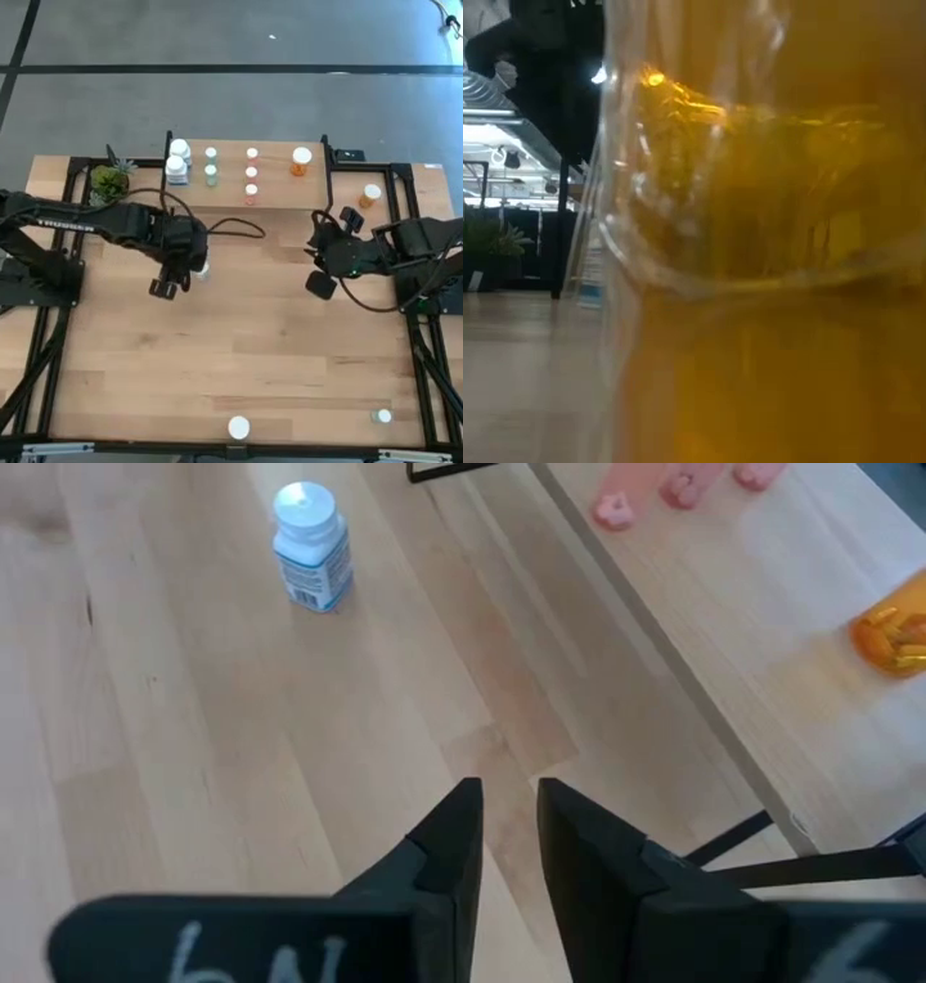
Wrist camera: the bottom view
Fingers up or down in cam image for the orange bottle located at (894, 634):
up
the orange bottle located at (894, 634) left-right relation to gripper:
right
